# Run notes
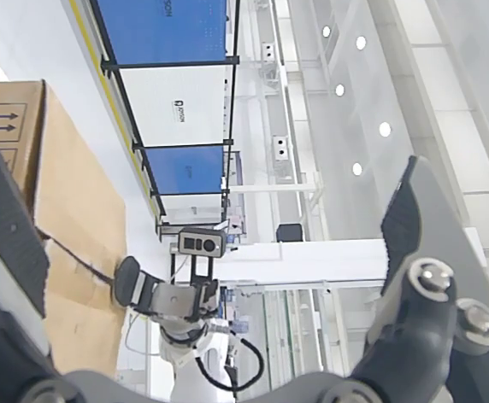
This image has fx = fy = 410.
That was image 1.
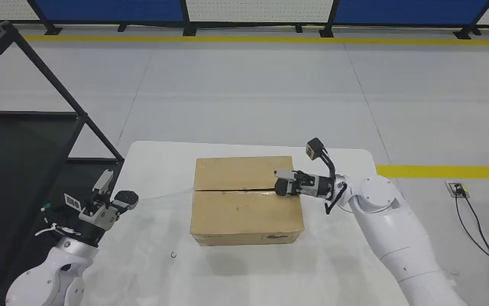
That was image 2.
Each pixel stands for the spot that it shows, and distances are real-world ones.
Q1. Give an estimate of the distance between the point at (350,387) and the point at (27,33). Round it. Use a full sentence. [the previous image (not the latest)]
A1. distance from the point at (350,387) to the point at (27,33) is roughly 228 centimetres

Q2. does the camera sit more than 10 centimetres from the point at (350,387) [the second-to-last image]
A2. No

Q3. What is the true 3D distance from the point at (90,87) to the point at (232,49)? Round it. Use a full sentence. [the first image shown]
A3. The segment joining the point at (90,87) and the point at (232,49) has a length of 117 centimetres.

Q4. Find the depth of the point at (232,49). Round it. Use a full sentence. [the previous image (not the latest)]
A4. The camera depth at the point at (232,49) is 318 centimetres.

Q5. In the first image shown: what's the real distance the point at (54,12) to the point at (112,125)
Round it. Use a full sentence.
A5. The point at (112,125) lies at a distance from the point at (54,12) of about 145 centimetres.

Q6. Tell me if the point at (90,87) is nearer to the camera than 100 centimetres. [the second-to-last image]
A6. No

